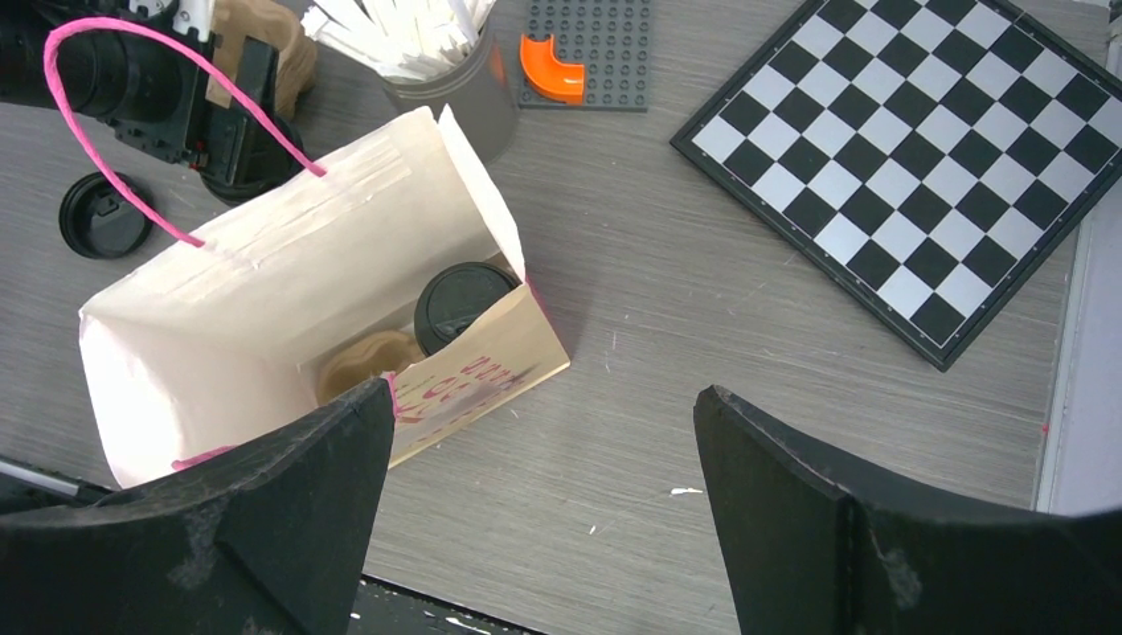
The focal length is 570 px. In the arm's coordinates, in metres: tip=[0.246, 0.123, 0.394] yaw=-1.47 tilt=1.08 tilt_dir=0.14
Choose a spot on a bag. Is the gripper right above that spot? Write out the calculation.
Bag: pixel (212, 334)
Going straight down, the gripper lands at: (582, 428)
Offset right in the picture: about -0.235 m
Offset up in the picture: about 0.057 m
Picture right, in the arm's axes = (cos(yaw), sin(yaw)) = (cos(-1.47), sin(-1.47)) = (0.101, -0.995)
Picture up, in the arm's axes = (-sin(yaw), cos(yaw)) = (0.995, 0.101)
Move = offset right * picture right + offset up * picture up = -0.235 * (0.101, -0.995) + 0.057 * (0.995, 0.101) = (0.033, 0.240) m
Goal = tip + move = (0.246, 0.123) + (0.033, 0.240) = (0.279, 0.363) m
Distance to move = sqrt(0.033^2 + 0.240^2) = 0.242 m
Lined up (within 0.02 m)? 0.242 >= 0.02, so no
